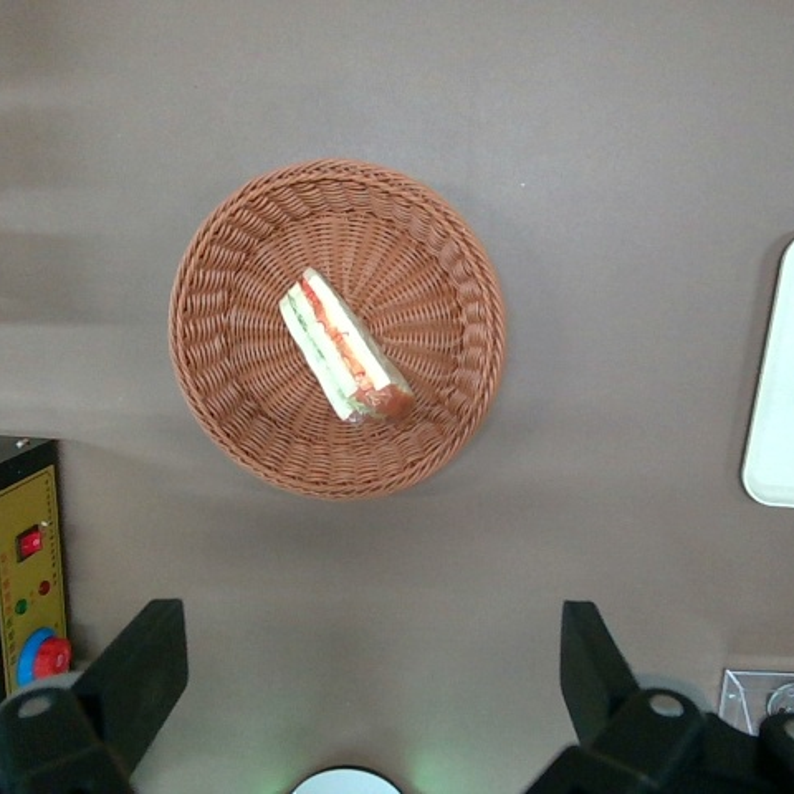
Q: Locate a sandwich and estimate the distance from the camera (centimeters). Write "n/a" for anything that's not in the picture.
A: [343, 348], 51.6 cm
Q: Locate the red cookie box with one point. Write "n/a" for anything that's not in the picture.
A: n/a
